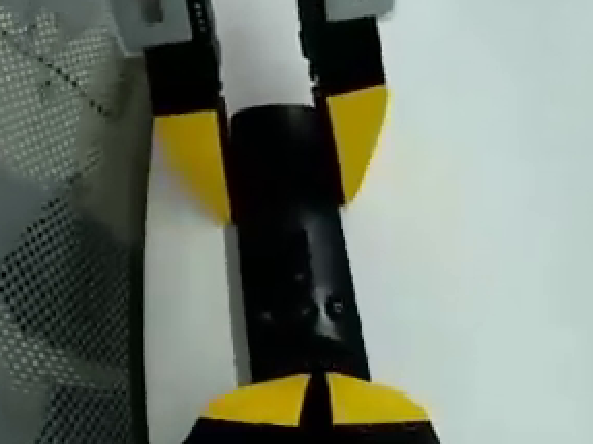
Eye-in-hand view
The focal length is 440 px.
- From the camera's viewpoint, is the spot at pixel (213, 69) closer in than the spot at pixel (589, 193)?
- yes
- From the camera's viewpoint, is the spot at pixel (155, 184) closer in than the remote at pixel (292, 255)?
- no
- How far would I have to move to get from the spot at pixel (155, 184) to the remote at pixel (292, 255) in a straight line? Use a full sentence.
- Measured point to point, the spot at pixel (155, 184) and the remote at pixel (292, 255) are 6.6 cm apart.
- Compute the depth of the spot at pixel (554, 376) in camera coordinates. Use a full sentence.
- Relative to the camera, the spot at pixel (554, 376) sits at a depth of 13.6 cm.
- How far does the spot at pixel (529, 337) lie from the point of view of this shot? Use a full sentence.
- The spot at pixel (529, 337) has a depth from the camera of 14.3 cm.
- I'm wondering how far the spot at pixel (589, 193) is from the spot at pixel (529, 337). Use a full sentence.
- distance from the spot at pixel (529, 337) to the spot at pixel (589, 193) is roughly 7.6 cm
